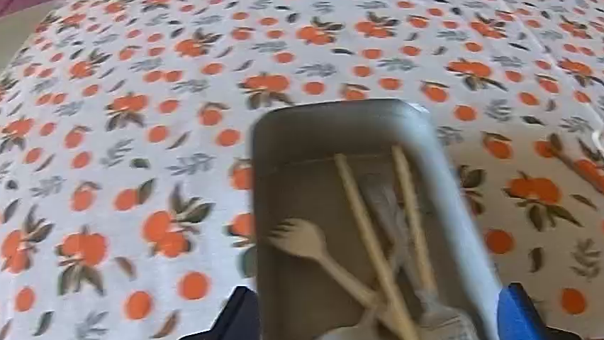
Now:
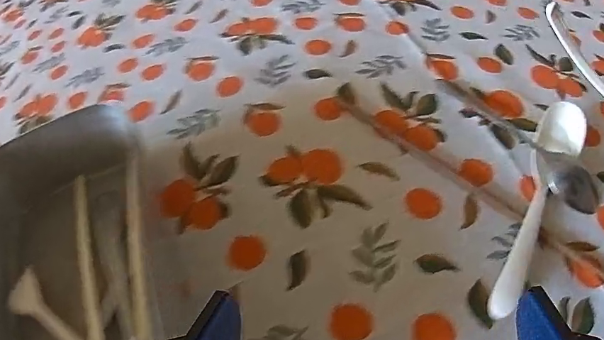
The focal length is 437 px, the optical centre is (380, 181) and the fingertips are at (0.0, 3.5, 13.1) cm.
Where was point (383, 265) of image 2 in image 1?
[592, 265]
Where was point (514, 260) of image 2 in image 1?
out of view
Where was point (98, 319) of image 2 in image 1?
[388, 271]
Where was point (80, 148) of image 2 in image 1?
[360, 132]
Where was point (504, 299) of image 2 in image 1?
out of view
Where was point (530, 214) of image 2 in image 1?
out of view
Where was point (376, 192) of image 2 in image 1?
[584, 216]
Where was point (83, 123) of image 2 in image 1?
[370, 112]
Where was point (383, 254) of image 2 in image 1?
[591, 258]
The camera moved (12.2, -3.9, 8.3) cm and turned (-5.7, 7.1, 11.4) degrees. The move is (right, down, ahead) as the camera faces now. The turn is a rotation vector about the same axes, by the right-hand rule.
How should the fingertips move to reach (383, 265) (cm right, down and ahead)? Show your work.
Match in image 1: (592, 265)
Lens distortion: too large to triangulate
Estimated depth: about 22.4 cm
Right of the camera = (x - centre x) * depth / focal length = (383 - 380) * 22.4 / 437 = 0.2 cm
Down from the camera = (y - centre y) * depth / focal length = (265 - 181) * 22.4 / 437 = 4.3 cm
Offset = (right, down, depth) - fingertips = (0.2, 4.3, 22.4) - (0.0, 3.5, 13.1) = (0.2, 0.8, 9.3) cm
Would the fingertips close on that exact spot? no
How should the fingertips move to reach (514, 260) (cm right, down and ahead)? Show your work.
Match in image 1: out of view, so can't triangulate
Estimated depth: about 21.7 cm
Right of the camera: about 7.0 cm
Down from the camera: about 4.1 cm
Offset = (right, down, depth) - fingertips = (7.0, 4.1, 21.7) - (0.0, 3.5, 13.1) = (7.0, 0.6, 8.6) cm
Would the fingertips close on that exact spot? no
